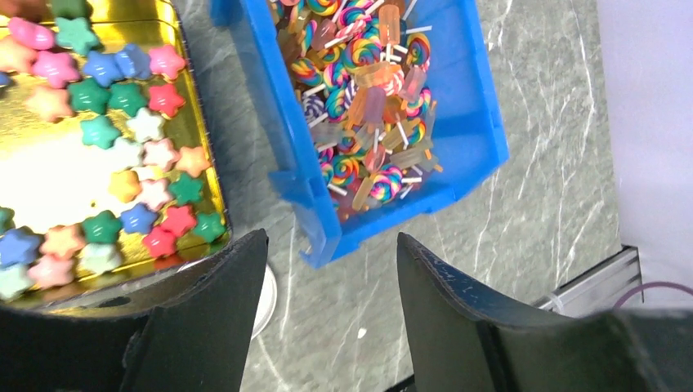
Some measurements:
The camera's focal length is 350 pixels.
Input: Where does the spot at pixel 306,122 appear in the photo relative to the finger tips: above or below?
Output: above
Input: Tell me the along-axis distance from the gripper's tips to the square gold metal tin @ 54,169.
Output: 81mm
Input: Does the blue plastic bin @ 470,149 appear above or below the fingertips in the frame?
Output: above
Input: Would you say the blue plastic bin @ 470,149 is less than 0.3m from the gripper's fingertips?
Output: yep
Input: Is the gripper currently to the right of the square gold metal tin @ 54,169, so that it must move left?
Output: yep
